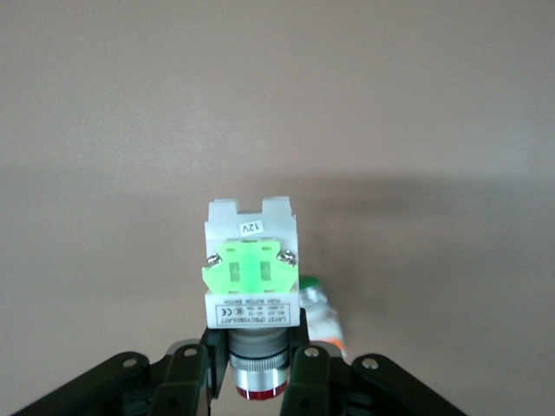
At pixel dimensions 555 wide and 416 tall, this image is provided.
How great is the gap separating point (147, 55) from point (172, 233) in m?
0.141

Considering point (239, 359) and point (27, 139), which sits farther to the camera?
point (27, 139)

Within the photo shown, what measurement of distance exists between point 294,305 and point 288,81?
0.186 metres

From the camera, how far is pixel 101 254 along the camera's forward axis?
0.281 meters

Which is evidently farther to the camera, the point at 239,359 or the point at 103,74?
the point at 103,74

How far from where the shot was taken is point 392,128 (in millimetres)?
258

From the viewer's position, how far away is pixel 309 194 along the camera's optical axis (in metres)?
0.267

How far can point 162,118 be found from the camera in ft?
0.869

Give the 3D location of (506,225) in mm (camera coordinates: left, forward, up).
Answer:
(-179, 263, -11)

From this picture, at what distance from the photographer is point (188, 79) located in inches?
10.25

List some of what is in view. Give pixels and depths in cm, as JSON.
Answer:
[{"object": "red button", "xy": [251, 277], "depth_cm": 12.9}]

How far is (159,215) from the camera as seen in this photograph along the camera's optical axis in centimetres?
27.5

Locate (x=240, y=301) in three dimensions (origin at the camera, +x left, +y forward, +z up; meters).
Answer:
(0.015, 0.130, -0.035)

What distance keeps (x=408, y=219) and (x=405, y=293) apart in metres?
0.061

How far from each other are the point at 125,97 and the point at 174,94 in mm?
40

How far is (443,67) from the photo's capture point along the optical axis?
0.251 metres

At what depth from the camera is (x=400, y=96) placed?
255 mm

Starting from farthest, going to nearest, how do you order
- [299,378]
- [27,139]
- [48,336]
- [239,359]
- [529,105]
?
[48,336] > [27,139] > [529,105] > [239,359] > [299,378]
